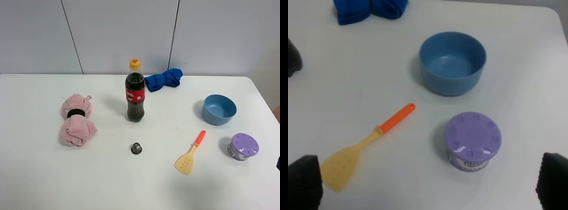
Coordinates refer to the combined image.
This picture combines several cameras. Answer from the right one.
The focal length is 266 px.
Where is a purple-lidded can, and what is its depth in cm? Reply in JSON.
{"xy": [472, 141], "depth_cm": 35.1}
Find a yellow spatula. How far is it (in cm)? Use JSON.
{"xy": [367, 142], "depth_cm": 40.3}
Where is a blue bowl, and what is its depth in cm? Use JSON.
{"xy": [452, 61], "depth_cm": 50.1}
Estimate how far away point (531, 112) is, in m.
0.450
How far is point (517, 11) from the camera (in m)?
0.616
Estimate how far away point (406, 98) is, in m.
0.461
